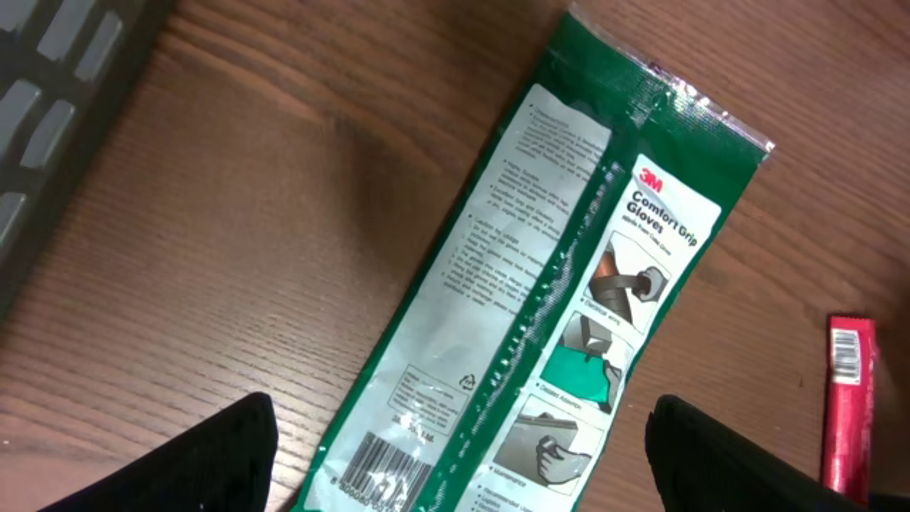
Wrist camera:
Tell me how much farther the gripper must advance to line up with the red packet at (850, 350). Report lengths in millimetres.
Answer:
~164 millimetres
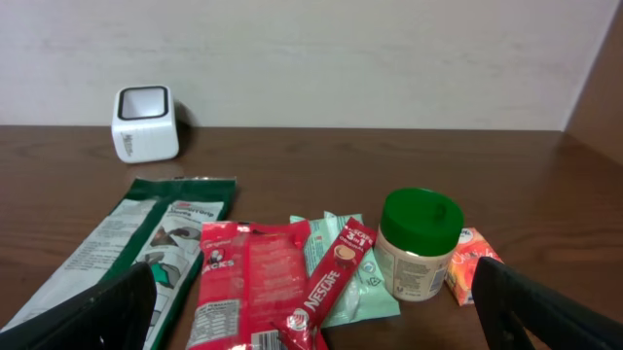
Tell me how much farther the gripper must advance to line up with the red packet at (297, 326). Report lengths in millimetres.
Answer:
~88 millimetres
